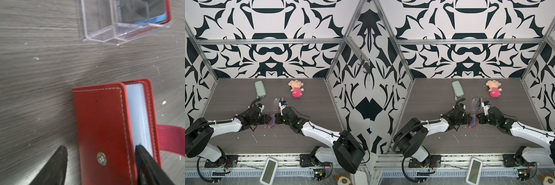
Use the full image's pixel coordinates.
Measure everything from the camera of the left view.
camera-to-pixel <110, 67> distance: 16.9 cm.
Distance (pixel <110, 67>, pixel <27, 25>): 10.3 cm.
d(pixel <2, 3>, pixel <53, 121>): 10.9 cm.
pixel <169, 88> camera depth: 24.9 cm.
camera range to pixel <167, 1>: 12.4 cm.
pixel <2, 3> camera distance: 10.8 cm.
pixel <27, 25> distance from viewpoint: 11.8 cm.
